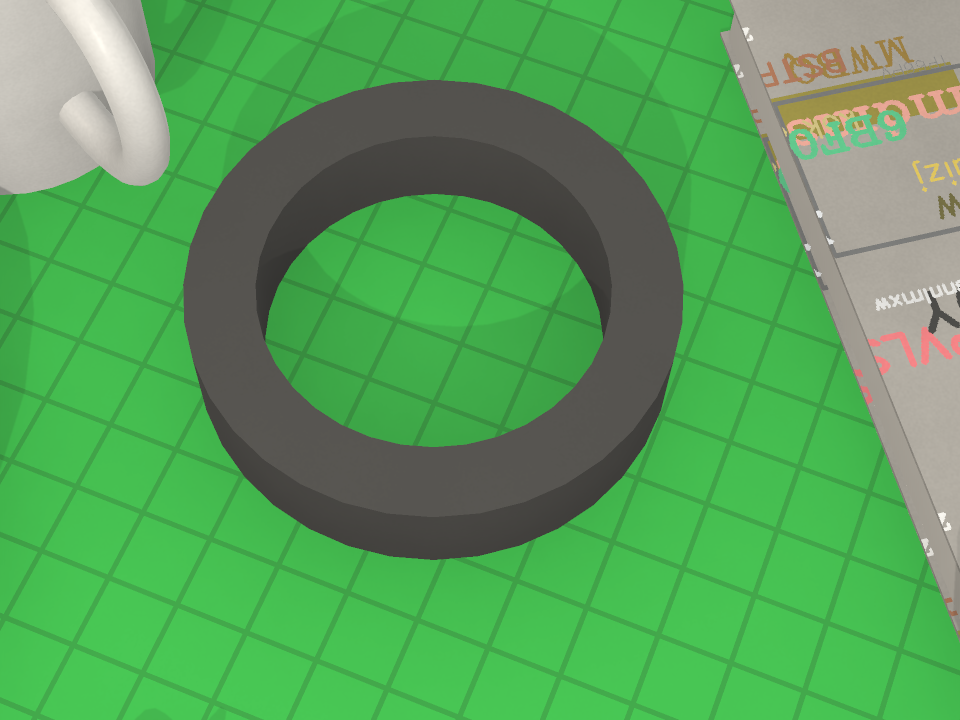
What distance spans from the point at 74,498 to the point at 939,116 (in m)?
0.214

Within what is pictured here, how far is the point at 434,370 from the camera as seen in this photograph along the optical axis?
401 millimetres

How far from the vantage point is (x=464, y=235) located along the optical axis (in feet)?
1.369

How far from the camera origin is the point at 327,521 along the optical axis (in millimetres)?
374

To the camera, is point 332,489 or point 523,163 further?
point 523,163

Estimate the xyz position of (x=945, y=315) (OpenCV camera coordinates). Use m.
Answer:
(0.102, -0.010, 0.392)

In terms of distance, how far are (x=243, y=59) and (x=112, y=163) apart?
0.206 feet

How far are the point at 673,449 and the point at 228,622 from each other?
10.3cm

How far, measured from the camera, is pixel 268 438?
36.7 centimetres

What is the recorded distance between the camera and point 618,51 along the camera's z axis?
442mm

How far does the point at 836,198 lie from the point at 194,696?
178mm

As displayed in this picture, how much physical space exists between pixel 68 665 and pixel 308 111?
13.2cm

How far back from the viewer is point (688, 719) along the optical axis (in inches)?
14.41

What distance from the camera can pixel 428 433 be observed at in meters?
0.394

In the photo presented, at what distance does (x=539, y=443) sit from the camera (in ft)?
1.205

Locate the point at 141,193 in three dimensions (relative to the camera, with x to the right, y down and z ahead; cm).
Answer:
(-7.9, -3.9, 42.1)

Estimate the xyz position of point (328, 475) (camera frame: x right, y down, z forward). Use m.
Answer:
(-0.031, 0.023, 0.363)

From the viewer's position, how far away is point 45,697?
1.200 ft

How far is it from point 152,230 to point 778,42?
0.503 feet

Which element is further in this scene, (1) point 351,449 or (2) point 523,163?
(2) point 523,163
